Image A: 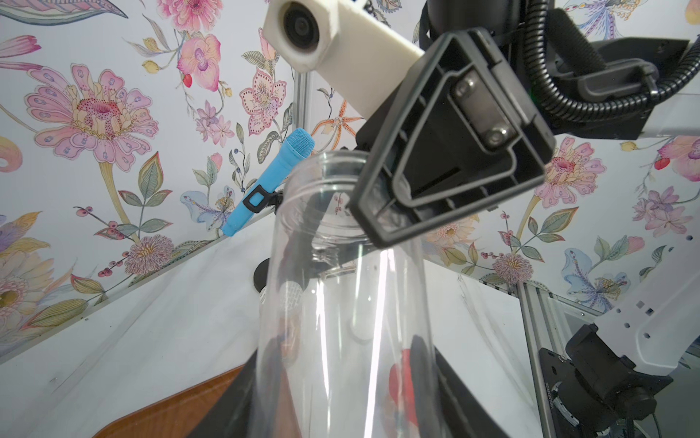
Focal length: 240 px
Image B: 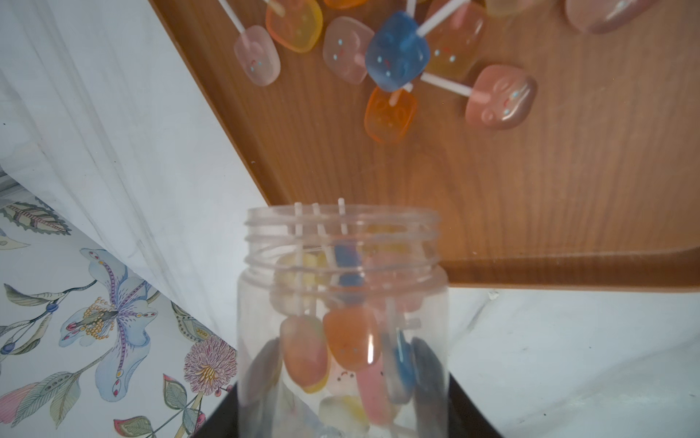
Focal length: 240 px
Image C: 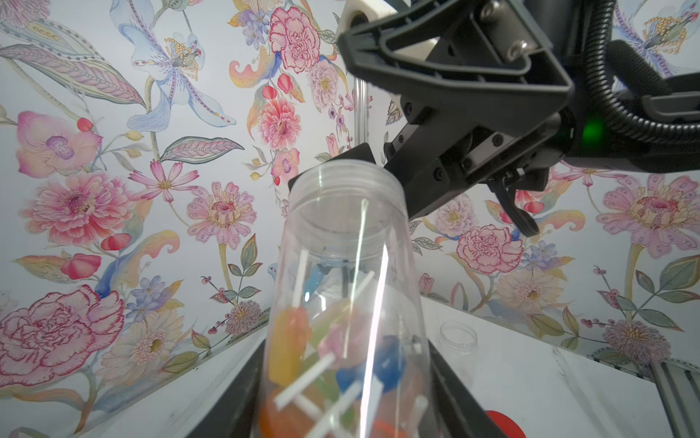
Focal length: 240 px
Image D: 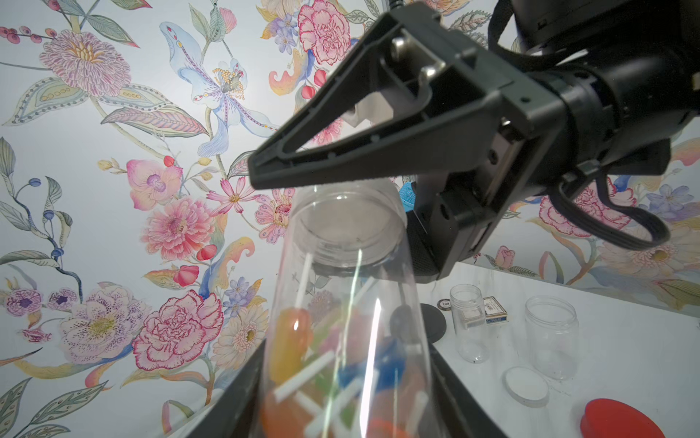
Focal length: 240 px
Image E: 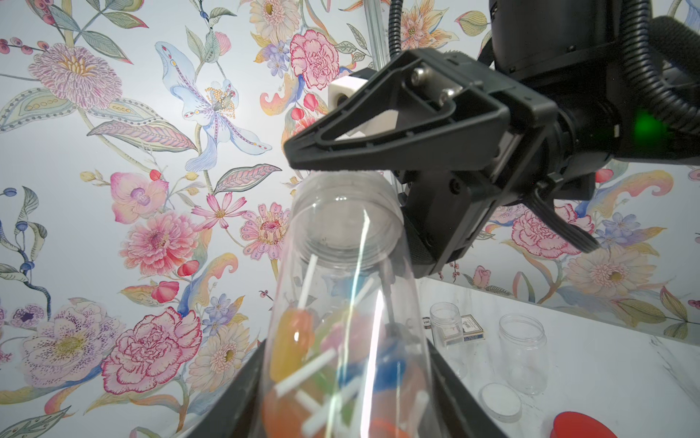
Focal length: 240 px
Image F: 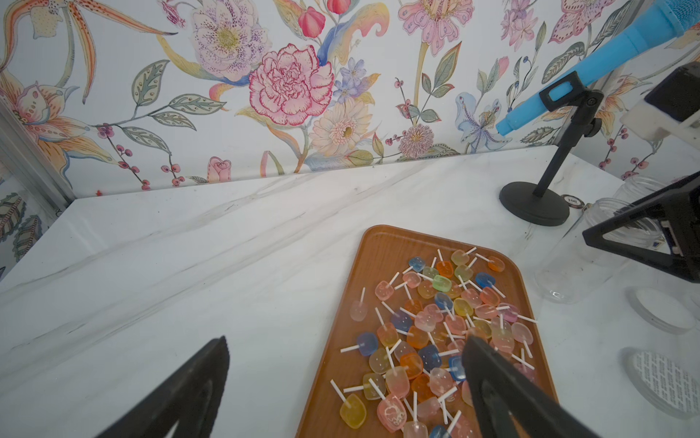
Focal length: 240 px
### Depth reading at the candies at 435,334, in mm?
approx. 276 millimetres

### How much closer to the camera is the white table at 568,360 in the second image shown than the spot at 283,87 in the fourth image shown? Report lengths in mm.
447 millimetres

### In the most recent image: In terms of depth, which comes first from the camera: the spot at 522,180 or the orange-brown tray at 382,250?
the orange-brown tray at 382,250

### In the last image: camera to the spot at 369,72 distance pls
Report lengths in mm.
approx. 477 millimetres

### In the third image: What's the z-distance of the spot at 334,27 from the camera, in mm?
approx. 767 millimetres

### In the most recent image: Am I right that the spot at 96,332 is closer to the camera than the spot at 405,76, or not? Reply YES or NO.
YES

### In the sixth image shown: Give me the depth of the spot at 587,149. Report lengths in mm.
approx. 662 millimetres

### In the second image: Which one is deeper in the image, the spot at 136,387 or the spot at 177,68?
the spot at 136,387

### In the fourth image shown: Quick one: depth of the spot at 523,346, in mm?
approx. 446 millimetres

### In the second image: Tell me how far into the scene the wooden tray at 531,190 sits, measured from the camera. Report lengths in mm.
approx. 110 millimetres

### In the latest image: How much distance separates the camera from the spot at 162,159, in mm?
approx. 477 millimetres

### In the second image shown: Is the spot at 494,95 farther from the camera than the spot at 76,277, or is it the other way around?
the spot at 76,277

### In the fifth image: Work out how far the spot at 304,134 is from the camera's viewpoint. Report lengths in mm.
approx. 97 millimetres

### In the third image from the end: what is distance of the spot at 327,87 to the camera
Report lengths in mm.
approx. 85 millimetres

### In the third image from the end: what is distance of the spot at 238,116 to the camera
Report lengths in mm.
approx. 548 millimetres

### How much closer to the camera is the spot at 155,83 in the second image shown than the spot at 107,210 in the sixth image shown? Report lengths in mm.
262 millimetres

